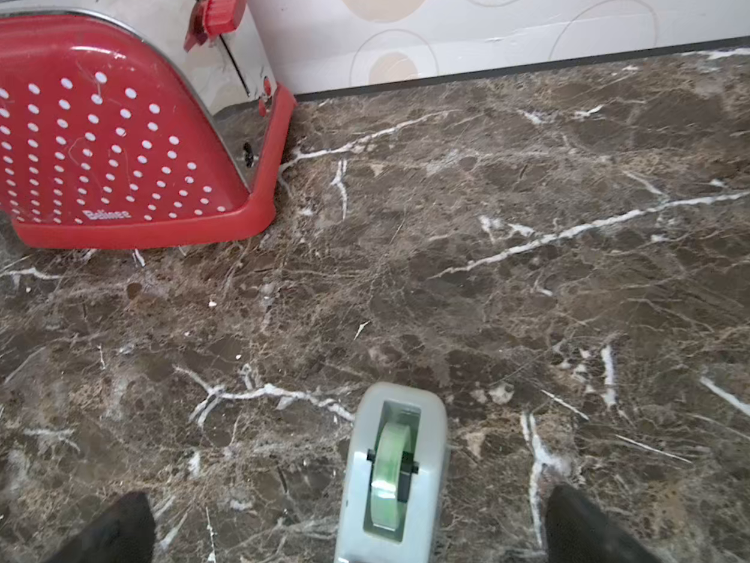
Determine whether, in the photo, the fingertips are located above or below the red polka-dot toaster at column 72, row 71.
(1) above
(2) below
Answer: 2
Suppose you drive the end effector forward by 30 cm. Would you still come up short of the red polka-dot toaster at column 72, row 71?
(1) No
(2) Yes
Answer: 1
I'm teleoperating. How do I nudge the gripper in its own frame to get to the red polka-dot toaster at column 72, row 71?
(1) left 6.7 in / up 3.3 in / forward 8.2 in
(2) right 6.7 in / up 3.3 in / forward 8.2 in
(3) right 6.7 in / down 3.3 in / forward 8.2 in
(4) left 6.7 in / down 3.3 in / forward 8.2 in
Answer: 1
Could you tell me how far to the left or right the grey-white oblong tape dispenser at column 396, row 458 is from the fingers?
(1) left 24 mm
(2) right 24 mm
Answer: 2
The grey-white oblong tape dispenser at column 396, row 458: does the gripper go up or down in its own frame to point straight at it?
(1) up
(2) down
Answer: 2
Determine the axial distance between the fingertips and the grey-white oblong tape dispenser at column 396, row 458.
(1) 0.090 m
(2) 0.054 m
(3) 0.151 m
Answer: 1
